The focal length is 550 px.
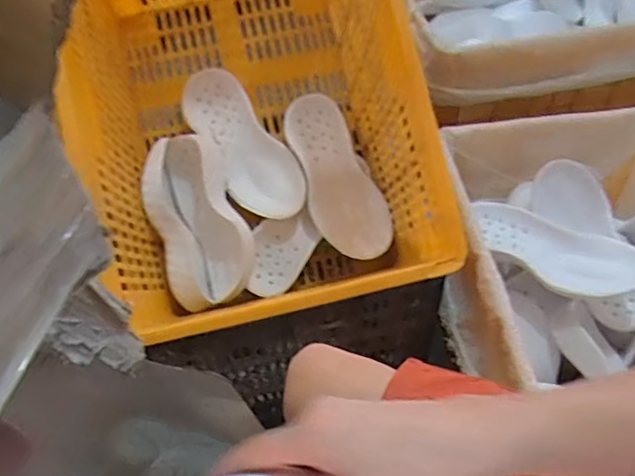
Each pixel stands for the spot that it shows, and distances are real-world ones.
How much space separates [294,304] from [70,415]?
286 mm

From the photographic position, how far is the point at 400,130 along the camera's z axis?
0.847 metres

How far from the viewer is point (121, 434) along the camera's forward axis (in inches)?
26.28

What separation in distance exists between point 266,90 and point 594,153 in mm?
711

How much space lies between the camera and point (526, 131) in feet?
3.666

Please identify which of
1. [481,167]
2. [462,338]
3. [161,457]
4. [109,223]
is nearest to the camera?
[161,457]

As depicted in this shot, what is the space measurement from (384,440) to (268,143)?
2.764 feet

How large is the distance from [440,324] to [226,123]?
56.2 centimetres

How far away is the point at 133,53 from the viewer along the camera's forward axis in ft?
3.668

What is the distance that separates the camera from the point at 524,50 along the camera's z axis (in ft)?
4.111

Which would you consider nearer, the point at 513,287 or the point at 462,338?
the point at 462,338

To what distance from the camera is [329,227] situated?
1040 mm

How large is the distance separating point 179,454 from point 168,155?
586 millimetres

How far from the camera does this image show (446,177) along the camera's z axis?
0.780 metres

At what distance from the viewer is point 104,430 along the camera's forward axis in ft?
2.157

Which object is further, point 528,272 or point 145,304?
point 528,272

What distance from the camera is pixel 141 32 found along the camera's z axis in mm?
1122

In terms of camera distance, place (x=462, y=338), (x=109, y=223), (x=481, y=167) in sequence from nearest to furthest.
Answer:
(x=109, y=223)
(x=462, y=338)
(x=481, y=167)

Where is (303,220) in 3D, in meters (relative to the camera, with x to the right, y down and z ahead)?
(-0.026, -0.034, 1.049)

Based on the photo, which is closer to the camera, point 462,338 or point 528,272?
point 462,338

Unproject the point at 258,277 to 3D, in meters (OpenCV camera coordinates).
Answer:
(-0.115, 0.076, 1.059)

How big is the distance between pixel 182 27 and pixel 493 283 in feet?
2.660

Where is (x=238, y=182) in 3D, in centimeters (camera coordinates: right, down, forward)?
(-15.2, -10.6, 105.2)
